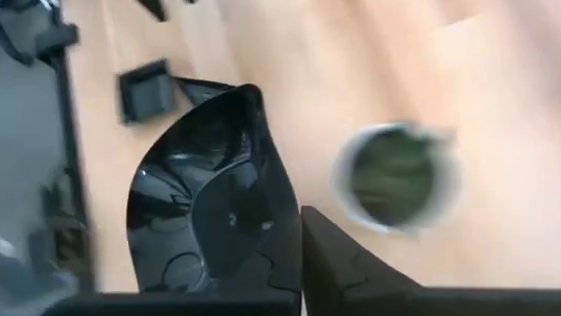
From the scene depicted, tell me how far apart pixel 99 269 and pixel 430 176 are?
31.0 cm

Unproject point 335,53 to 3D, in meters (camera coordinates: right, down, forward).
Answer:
(0.053, -0.101, 0.331)

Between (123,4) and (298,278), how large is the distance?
43.6cm

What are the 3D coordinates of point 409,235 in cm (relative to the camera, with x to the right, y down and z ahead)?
(10.6, 6.4, 28.1)

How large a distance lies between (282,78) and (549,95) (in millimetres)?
227

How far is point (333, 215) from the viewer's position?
0.296m

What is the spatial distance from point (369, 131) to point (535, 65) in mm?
177

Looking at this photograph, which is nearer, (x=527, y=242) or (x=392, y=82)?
(x=527, y=242)

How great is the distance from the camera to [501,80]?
0.972 feet

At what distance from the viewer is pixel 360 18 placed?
0.335 m

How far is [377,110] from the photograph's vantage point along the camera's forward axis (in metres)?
0.310

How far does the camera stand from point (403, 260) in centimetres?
27.7

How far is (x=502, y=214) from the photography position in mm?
272

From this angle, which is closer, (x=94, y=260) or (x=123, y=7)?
(x=94, y=260)

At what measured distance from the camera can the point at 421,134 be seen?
0.748 ft

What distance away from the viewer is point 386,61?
320 millimetres

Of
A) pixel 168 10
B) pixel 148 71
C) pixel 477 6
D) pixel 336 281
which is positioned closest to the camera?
pixel 336 281

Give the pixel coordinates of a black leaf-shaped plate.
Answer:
(205, 213)
